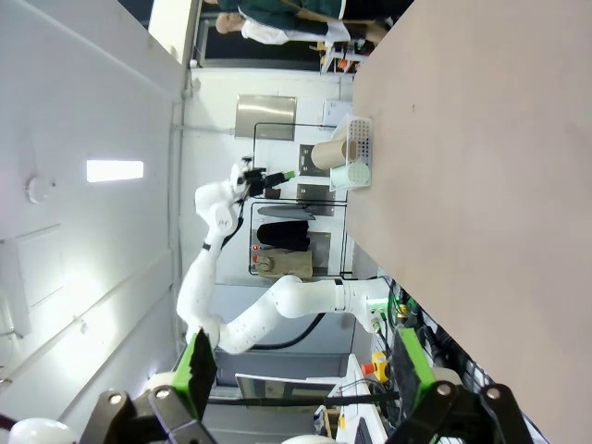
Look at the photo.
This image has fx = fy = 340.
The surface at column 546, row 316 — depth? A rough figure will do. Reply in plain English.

That's 25 centimeters.

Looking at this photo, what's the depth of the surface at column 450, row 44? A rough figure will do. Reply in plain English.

Looks like 43 centimeters.

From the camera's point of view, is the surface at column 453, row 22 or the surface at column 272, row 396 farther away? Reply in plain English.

The surface at column 272, row 396 is further away.

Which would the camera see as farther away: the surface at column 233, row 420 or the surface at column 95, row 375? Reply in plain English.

The surface at column 233, row 420 is further.

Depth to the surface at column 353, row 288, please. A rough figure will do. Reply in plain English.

About 108 centimeters from the camera.

